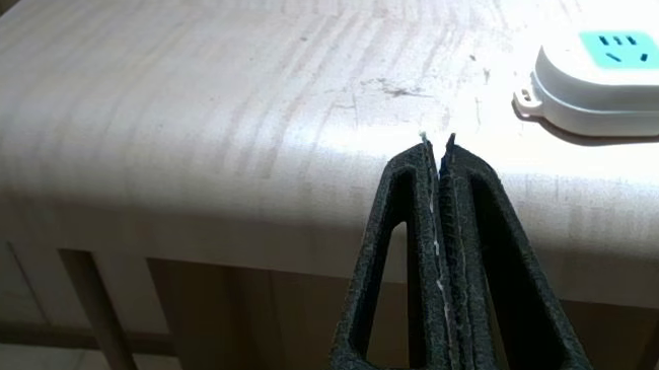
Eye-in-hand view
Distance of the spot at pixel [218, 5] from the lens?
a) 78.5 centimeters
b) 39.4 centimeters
b) 39.4 centimeters
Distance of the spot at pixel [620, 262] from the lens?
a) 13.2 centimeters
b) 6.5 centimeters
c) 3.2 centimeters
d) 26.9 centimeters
d) 26.9 centimeters
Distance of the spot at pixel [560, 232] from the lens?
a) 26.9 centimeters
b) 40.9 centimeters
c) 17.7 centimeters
a) 26.9 centimeters
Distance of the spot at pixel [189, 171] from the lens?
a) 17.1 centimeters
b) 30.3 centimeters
b) 30.3 centimeters
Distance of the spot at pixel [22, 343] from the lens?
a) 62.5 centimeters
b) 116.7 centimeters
b) 116.7 centimeters
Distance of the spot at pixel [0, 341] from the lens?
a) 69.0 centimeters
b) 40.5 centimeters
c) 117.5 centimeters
c) 117.5 centimeters
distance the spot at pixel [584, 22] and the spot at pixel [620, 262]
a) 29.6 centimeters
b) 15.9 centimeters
b) 15.9 centimeters
